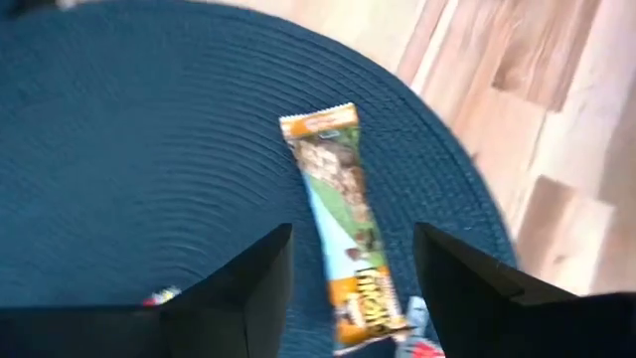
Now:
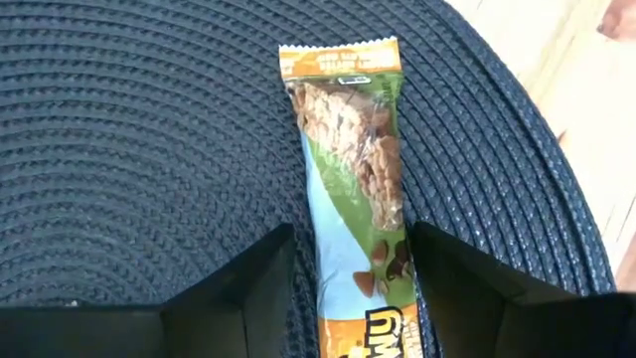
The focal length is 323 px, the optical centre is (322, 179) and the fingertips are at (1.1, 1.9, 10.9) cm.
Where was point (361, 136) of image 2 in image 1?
[338, 169]
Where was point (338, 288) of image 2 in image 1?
[336, 259]
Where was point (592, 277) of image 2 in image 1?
[498, 244]
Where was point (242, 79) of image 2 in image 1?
[265, 136]
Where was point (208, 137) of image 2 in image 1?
[247, 176]
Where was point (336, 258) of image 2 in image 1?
[335, 243]
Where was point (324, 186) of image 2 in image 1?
[322, 200]
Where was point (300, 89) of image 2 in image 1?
[297, 145]
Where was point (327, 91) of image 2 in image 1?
[314, 144]
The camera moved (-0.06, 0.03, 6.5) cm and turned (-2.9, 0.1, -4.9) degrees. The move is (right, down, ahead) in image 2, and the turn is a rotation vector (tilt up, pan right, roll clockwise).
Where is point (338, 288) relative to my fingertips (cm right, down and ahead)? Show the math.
In image 1: (336, 259)
Lens distortion: small
Without the rotation = (336, 259) rotated by (2.9, -0.1, 4.9) degrees = (329, 243)
Disparity in y = 243 - 288 = -45 px
Pixels from centre = 243 - 179 = 64 px
Depth = (focal length · move down - pixels from centre · move ahead) / disparity = (323 · 0.03 - 64 · 6.5) / (-45) = (9.69 - 416) / (-45) = -406.31 / (-45) = 9.0 cm
Right of the camera = (x - centre x) · depth / focal length = (338 - 322) · 9.0 / 323 = 0.4 cm
Down from the camera = (y - centre y) · depth / focal length = (288 - 179) · 9.0 / 323 = 3.0 cm
Offset = (right, down, depth) - fingertips = (0.4, 3.0, 9.0) - (1.1, 1.9, 10.9) = (-0.7, 1.1, -1.9) cm
Between the fingers? yes
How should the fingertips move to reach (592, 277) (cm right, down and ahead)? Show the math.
In image 1: (498, 244)
Lens distortion: small
Without the rotation = (498, 244) rotated by (2.9, -0.1, 4.9) degrees = (490, 242)
Disparity in x = 490 - 592 = -102 px
Pixels from centre = 490 - 322 = 168 px
Depth = (focal length · move right - pixels from centre · move ahead) / disparity = (323 · (-0.06) - 168 · 6.5) / (-102) = (-19.38 - 1092) / (-102) = -1111.38 / (-102) = 10.9 cm
Right of the camera = (x - centre x) · depth / focal length = (592 - 322) · 10.9 / 323 = 9.1 cm
Down from the camera = (y - centre y) · depth / focal length = (277 - 179) · 10.9 / 323 = 3.3 cm
Offset = (right, down, depth) - fingertips = (9.1, 3.3, 10.9) - (1.1, 1.9, 10.9) = (8.0, 1.4, 0.0) cm
Between the fingers? no
